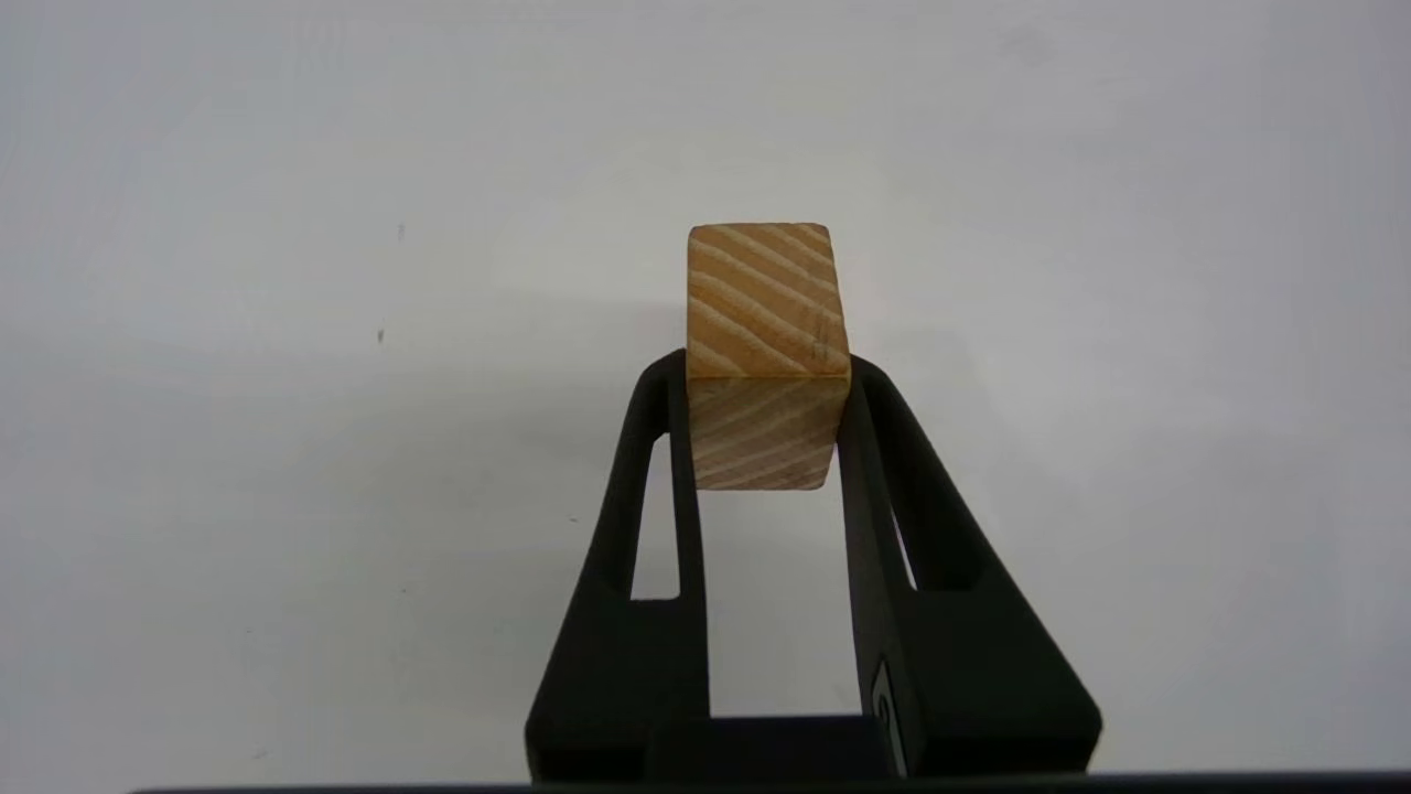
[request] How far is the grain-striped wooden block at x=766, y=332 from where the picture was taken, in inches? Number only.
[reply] 4.7
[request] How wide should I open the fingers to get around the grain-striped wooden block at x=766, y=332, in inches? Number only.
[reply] 1.1
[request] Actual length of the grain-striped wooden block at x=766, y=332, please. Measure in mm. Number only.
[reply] 50
